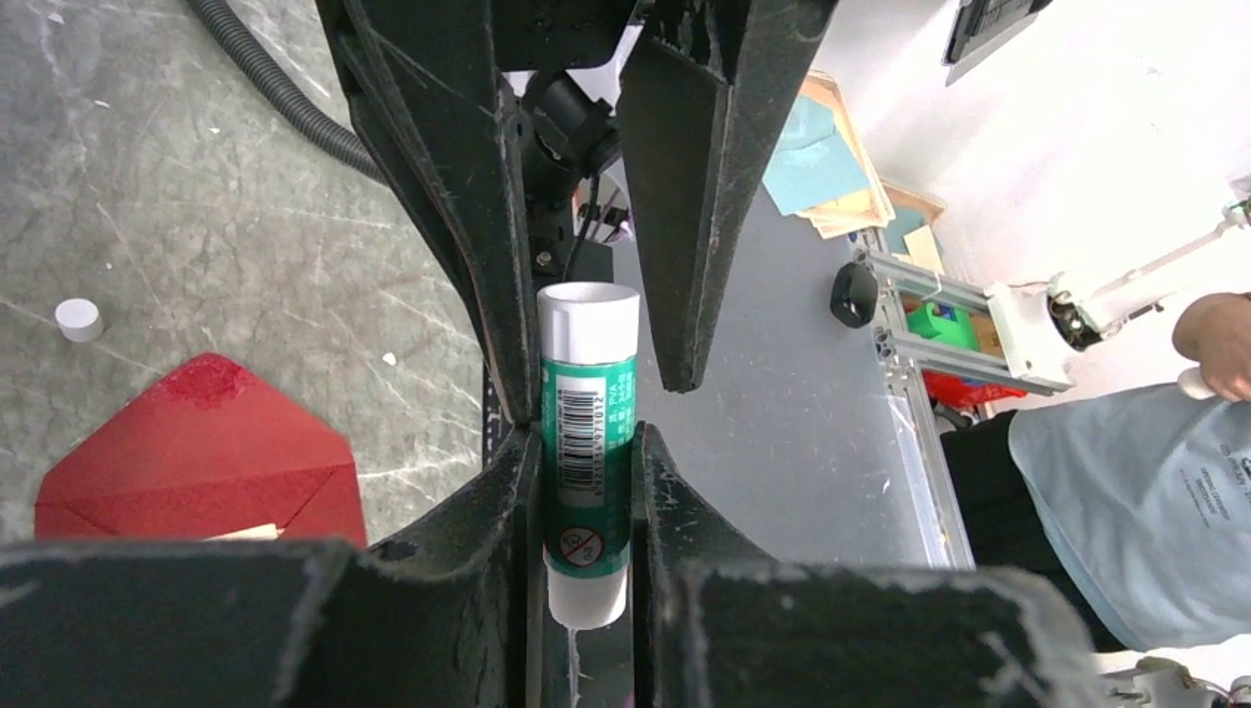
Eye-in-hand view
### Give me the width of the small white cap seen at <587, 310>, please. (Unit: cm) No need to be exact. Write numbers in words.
Two centimetres.

